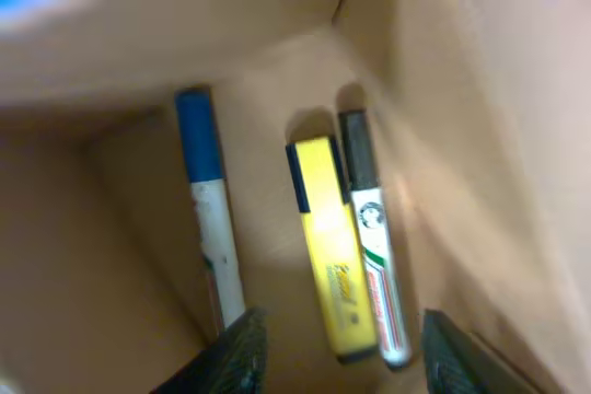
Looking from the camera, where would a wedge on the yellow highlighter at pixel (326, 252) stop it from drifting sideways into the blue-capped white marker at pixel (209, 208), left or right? left
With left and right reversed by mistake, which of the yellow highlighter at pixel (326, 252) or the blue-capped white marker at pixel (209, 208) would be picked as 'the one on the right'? the blue-capped white marker
